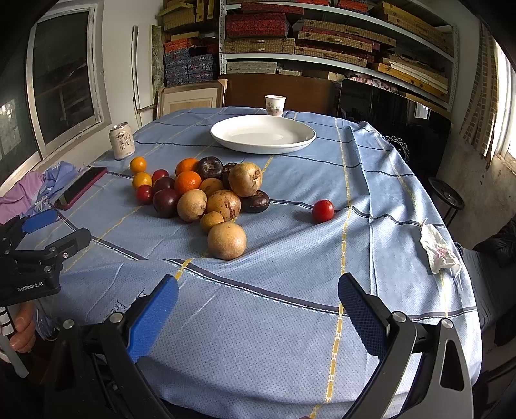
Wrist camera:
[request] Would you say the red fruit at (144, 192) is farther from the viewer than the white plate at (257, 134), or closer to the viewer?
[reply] closer
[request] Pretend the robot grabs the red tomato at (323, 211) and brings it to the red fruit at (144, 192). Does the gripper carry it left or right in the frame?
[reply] left
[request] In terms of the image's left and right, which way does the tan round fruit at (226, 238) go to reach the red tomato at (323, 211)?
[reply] right
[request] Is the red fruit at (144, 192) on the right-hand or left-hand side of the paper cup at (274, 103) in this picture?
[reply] left
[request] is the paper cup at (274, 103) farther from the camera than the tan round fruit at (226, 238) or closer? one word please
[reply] farther
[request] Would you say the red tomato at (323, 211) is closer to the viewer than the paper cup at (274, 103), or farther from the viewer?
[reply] closer
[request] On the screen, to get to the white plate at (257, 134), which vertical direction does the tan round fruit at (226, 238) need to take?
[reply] up
